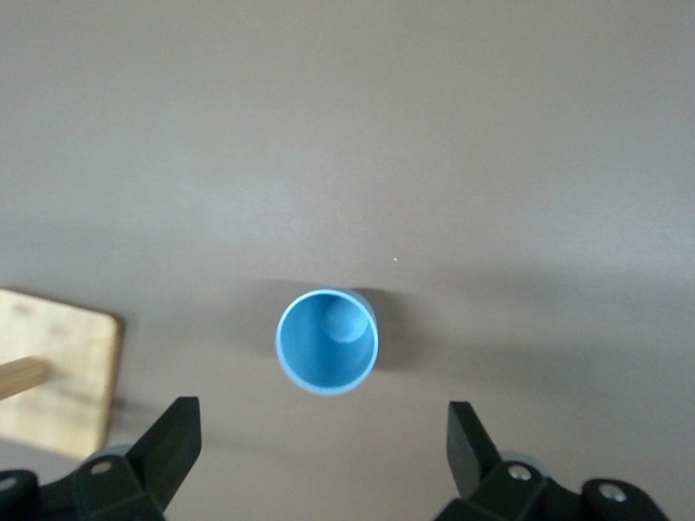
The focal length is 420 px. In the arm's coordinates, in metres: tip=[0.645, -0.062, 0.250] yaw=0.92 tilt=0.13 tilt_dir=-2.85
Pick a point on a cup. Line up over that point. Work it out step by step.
Cup: pixel (328, 342)
Going straight down, the gripper lands at: (368, 325)
Offset right in the picture ≈ -0.039 m
Offset up in the picture ≈ -0.016 m
Picture right, in the arm's axes = (cos(yaw), sin(yaw)) = (cos(0.92), sin(0.92)) = (0.606, 0.796)
Picture up, in the arm's axes = (-sin(yaw), cos(yaw)) = (-0.796, 0.606)
Move = offset right × picture right + offset up × picture up = -0.039 × (0.606, 0.796) + (-0.016) × (-0.796, 0.606) = (-0.011, -0.041) m
Target = tip + move = (0.645, -0.062) + (-0.011, -0.041) = (0.634, -0.103) m
Distance to move = √((-0.011)² + (-0.041)²) = 0.042 m
Already lined up (within 0.02 m)? 0.042 ≥ 0.02, so no
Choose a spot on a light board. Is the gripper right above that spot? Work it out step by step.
Light board: pixel (54, 380)
Going straight down, the gripper lands at: (368, 325)
Offset right in the picture ≈ -0.341 m
Offset up in the picture ≈ -0.059 m
Picture right, in the arm's axes = (cos(yaw), sin(yaw)) = (cos(0.92), sin(0.92)) = (0.606, 0.796)
Picture up, in the arm's axes = (-sin(yaw), cos(yaw)) = (-0.796, 0.606)
Move = offset right × picture right + offset up × picture up = -0.341 × (0.606, 0.796) + (-0.059) × (-0.796, 0.606) = (-0.160, -0.307) m
Target = tip + move = (0.645, -0.062) + (-0.160, -0.307) = (0.485, -0.369) m
Distance to move = √((-0.160)² + (-0.307)²) = 0.346 m
Lined up (within 0.02 m)? 0.346 ≥ 0.02, so no
